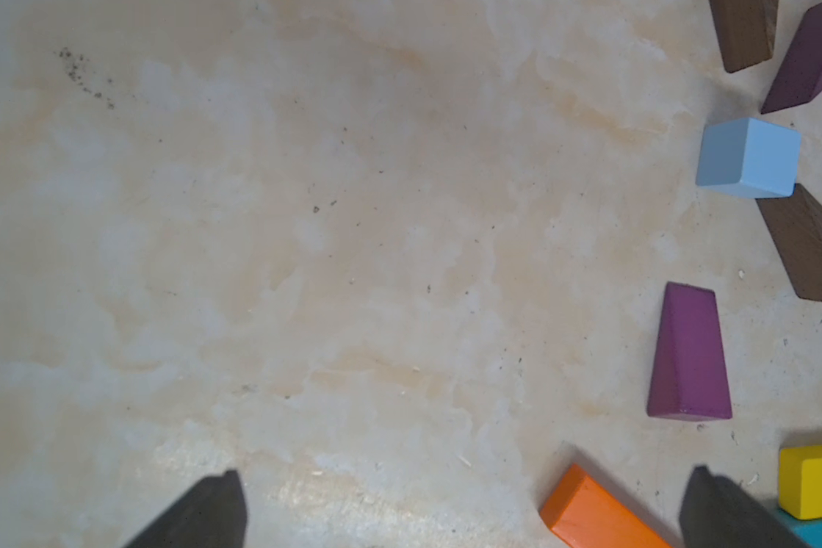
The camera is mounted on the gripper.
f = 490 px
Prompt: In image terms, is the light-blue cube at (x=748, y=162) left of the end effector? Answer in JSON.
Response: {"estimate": false}

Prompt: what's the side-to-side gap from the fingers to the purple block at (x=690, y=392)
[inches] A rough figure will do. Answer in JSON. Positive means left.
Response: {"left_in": -4}

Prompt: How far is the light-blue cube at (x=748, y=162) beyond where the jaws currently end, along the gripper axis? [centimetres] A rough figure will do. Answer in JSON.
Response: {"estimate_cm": 15}

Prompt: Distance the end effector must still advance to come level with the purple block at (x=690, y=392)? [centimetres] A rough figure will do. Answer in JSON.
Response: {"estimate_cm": 11}

